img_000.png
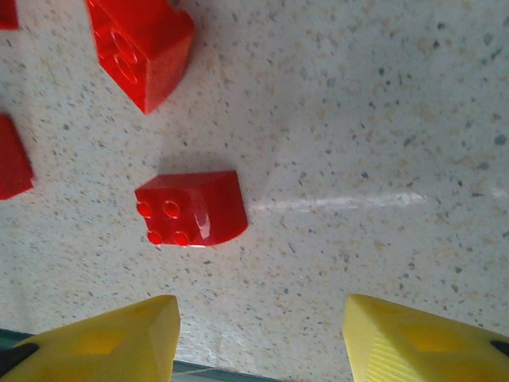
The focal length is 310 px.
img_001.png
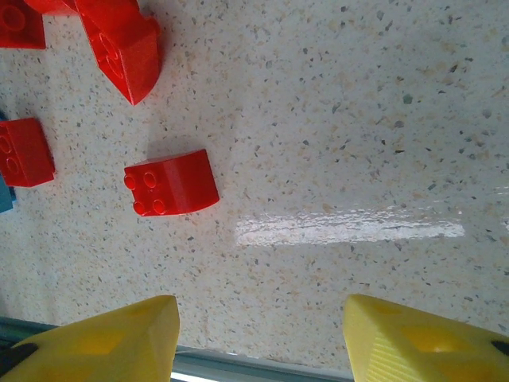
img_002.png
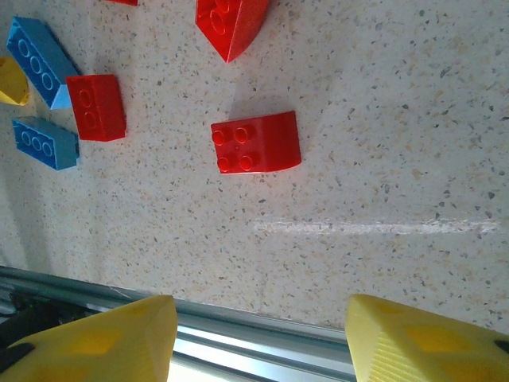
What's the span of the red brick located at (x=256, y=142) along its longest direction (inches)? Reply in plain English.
In the real world, the longest dimension of the red brick located at (x=256, y=142) is about 2.0 inches.
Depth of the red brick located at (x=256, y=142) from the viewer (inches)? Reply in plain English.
Seen from the camera, the red brick located at (x=256, y=142) lies at a depth of 7.0 inches.
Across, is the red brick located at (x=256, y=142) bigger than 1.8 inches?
no
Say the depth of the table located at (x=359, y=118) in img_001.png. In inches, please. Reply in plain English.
The table located at (x=359, y=118) in img_001.png lies at roughly 5.3 inches from the camera.
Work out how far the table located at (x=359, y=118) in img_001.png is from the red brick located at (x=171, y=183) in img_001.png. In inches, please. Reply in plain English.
Between the table located at (x=359, y=118) in img_001.png and the red brick located at (x=171, y=183) in img_001.png, the distance is 4.0 inches.
